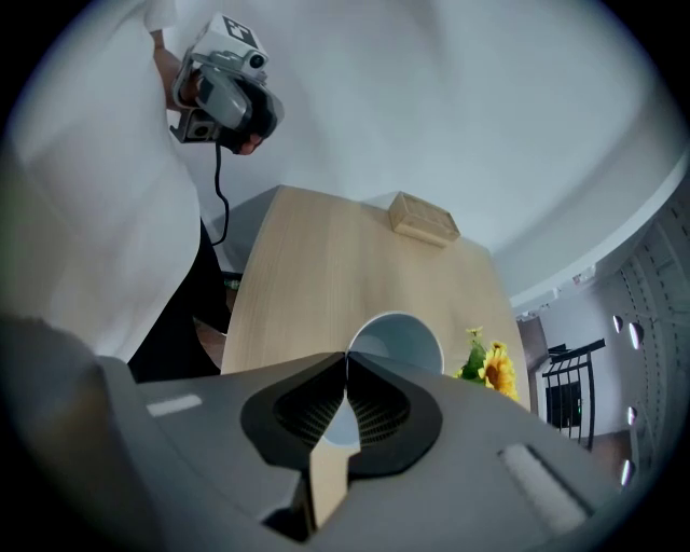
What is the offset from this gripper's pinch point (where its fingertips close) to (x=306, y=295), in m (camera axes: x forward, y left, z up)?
(0.208, 0.073, 0.008)

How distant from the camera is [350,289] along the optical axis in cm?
35.1

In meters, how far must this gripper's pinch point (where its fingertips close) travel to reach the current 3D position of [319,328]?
0.197

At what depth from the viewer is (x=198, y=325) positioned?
78.2 cm

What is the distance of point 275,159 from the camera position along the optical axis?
0.381 meters

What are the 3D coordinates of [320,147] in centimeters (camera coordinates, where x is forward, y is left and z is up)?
(36.6, 7.1, 33.4)

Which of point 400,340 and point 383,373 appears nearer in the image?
point 383,373

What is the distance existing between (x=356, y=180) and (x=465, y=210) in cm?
43.4

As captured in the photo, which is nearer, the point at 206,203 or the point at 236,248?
the point at 206,203

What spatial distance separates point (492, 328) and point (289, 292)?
638 millimetres

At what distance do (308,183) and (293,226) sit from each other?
0.174 m

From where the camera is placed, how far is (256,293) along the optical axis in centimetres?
28.4

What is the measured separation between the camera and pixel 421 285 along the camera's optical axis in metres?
0.418

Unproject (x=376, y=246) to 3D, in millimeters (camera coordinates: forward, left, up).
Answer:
(437, -80, 73)

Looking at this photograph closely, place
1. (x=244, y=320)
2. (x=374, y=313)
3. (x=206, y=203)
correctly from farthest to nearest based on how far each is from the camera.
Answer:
(x=206, y=203)
(x=374, y=313)
(x=244, y=320)

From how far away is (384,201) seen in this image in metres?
0.513

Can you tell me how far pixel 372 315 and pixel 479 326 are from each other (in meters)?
0.379

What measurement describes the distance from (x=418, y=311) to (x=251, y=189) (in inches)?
24.11

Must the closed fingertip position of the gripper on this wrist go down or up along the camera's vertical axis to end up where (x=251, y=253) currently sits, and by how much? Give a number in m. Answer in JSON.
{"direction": "up", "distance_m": 0.094}

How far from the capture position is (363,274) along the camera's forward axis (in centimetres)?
38.0

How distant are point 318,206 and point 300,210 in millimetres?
58

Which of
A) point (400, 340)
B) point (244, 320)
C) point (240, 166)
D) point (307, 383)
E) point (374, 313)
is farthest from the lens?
point (240, 166)

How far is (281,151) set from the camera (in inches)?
14.37

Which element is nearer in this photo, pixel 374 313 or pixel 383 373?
pixel 383 373

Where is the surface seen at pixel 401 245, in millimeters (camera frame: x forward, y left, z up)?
(471, -162, 84)

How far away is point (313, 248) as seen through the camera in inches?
14.66

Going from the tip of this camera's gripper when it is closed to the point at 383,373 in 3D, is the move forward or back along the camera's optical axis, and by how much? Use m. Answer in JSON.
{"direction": "back", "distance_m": 0.031}
